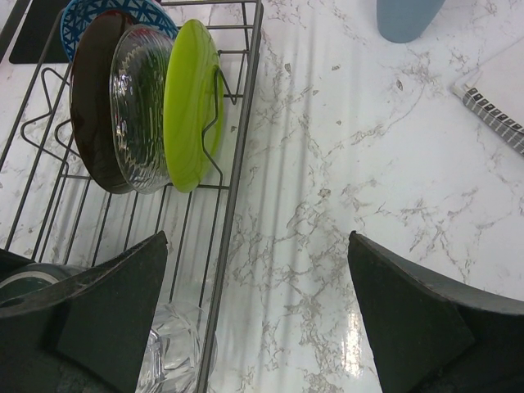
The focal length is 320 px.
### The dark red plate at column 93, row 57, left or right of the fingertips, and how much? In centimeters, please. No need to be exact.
12 cm left

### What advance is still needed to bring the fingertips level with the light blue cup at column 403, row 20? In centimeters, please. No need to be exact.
28 cm

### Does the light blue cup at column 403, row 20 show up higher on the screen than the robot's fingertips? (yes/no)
yes

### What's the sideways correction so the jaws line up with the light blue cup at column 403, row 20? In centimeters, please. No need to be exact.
15 cm right

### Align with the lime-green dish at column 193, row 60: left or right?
left

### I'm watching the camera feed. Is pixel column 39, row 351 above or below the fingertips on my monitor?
below

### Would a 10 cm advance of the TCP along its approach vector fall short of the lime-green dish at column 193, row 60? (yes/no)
yes

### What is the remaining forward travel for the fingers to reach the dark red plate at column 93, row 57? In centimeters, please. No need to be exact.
15 cm

